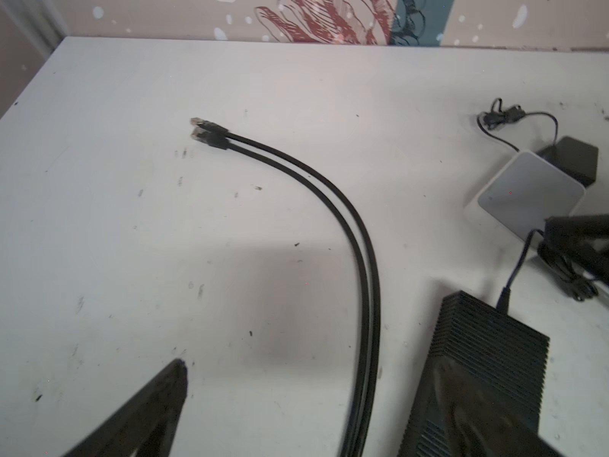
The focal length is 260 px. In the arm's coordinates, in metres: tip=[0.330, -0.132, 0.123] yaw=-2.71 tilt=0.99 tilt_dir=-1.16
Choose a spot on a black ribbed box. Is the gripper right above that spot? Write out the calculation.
Black ribbed box: at (497, 348)
Going straight down, the gripper lands at: (302, 376)
Error right in the picture ~ 0.136 m
Error up in the picture ~ 0.014 m
Picture right, in the arm's axes = (cos(yaw), sin(yaw)) = (cos(-2.71), sin(-2.71)) = (-0.908, -0.418)
Picture up, in the arm's axes = (-sin(yaw), cos(yaw)) = (0.418, -0.908)
Move = error right * picture right + error up * picture up = 0.136 * (-0.908, -0.418) + 0.014 * (0.418, -0.908) = (-0.118, -0.070) m
Target = tip + move = (0.330, -0.132) + (-0.118, -0.070) = (0.212, -0.202) m
Length of the move = sqrt((-0.118)**2 + (-0.070)**2) = 0.137 m
Lined up (within 0.02 m)? 0.137 >= 0.02, so no
